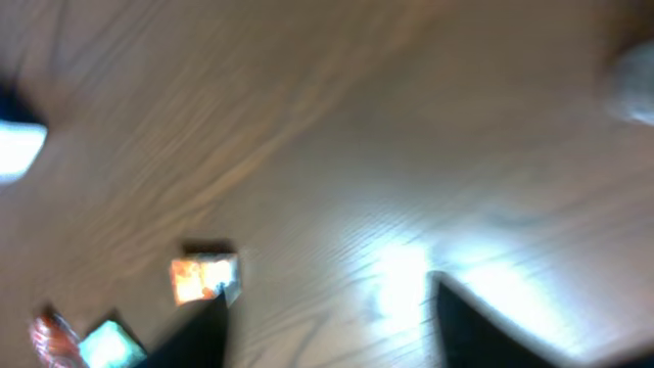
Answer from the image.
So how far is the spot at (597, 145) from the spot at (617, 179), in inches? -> 1.4 in
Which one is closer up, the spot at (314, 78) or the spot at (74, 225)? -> the spot at (314, 78)
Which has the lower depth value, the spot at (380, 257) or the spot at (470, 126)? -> The spot at (470, 126), by the look of it.
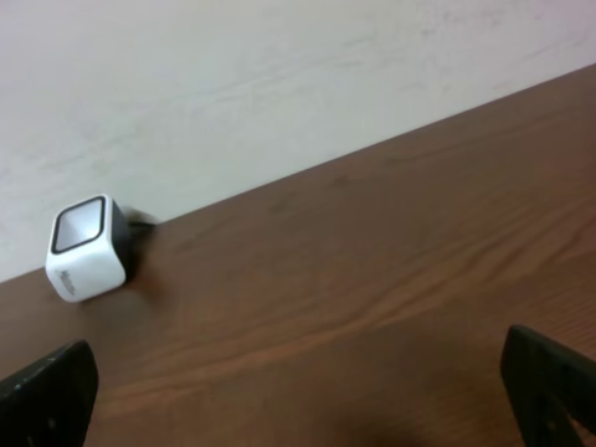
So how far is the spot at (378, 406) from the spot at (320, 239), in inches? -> 8.2 in
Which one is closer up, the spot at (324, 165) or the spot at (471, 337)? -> the spot at (471, 337)
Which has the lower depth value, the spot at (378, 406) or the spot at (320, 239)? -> The spot at (378, 406), by the look of it.
